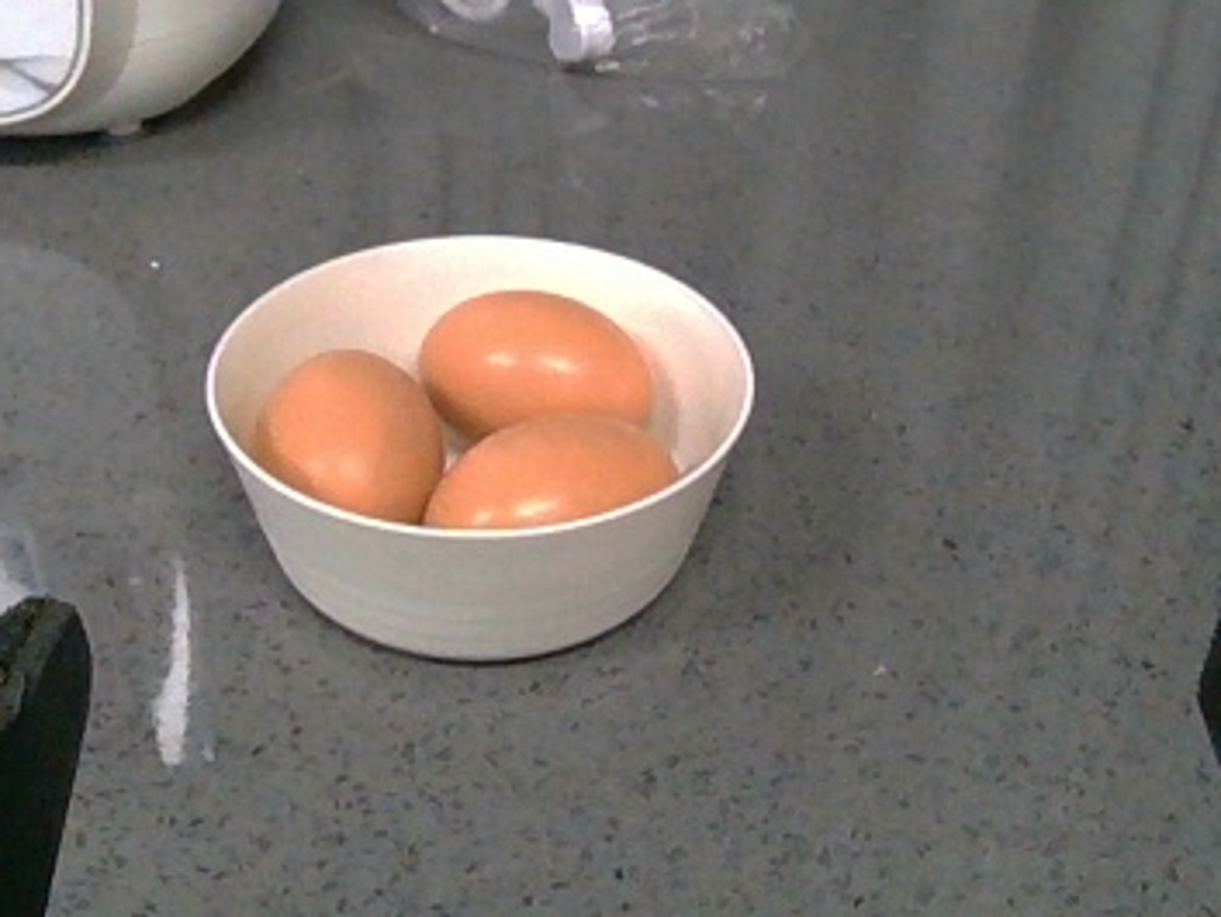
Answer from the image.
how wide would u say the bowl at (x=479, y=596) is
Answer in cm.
10.8
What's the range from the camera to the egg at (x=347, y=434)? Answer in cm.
29.1
